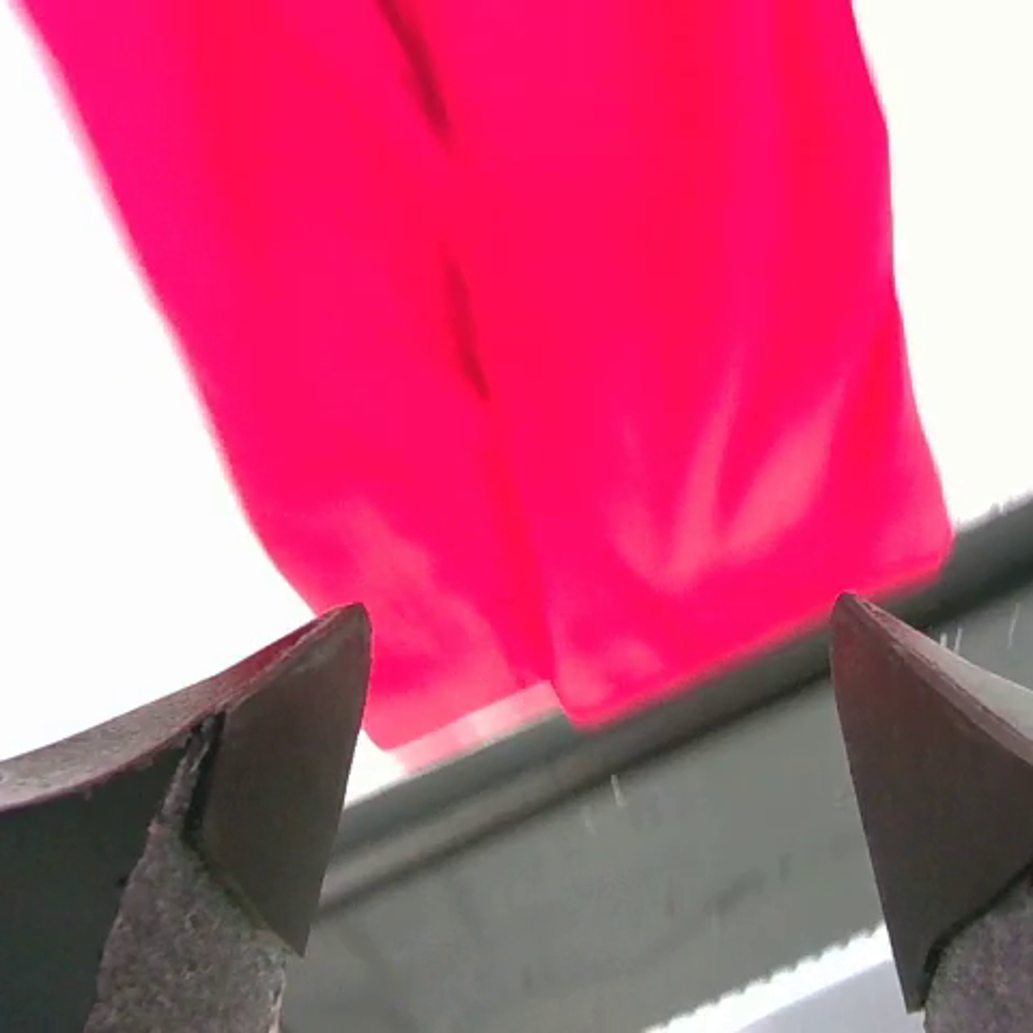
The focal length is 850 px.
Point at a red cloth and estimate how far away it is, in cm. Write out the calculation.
Position in the image: (524, 285)
Endpoints: (194, 380), (890, 265)
Span in the image = √((890 - 194)² + (380 - 265)²) = 705 px
Physical span ≈ 18.4 cm
Depth = focal length · physical span / span in the image = 850 · 18.4 / 705 = 22.2 cm
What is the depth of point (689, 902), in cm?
30.3
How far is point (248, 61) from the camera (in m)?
0.188
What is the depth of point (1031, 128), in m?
0.229
